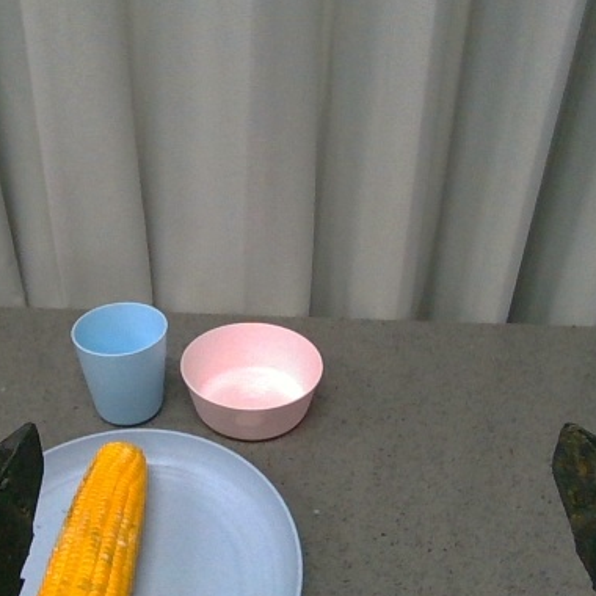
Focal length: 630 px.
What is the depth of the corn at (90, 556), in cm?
37.2
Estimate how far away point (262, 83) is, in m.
0.549
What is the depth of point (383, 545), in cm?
42.5
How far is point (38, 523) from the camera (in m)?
0.434
